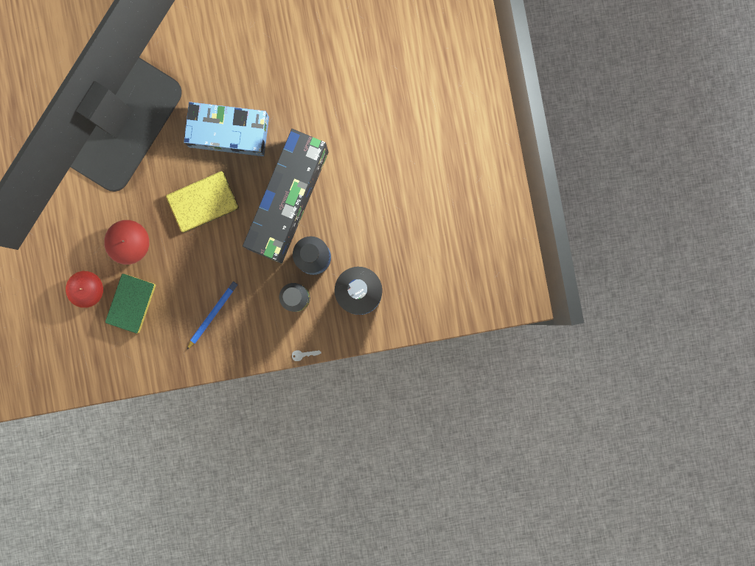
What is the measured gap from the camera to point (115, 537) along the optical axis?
361.7 centimetres

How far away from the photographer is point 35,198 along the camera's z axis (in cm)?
271.0

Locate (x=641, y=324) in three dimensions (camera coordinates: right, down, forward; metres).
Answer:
(0.562, 0.089, 3.627)

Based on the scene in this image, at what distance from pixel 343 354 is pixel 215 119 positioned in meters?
0.451

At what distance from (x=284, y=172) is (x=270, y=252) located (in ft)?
0.425

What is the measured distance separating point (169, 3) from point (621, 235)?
1253mm

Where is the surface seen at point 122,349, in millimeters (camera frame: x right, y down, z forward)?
(-432, 113, 2889)

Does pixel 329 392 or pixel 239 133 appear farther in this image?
pixel 329 392

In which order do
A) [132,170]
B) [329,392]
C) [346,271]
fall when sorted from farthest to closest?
[329,392]
[132,170]
[346,271]

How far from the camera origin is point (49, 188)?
2764 millimetres

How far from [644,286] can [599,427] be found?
31.5cm

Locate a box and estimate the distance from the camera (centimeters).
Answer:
[286, 196], 273.4 centimeters

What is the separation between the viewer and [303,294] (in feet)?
9.106

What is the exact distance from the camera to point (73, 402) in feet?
9.473

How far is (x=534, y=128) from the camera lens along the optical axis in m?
2.644

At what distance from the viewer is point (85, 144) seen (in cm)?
288.8

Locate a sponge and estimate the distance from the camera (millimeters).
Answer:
(202, 202), 2869 millimeters

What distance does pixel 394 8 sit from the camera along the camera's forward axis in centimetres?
290.3

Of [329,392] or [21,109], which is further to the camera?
[329,392]
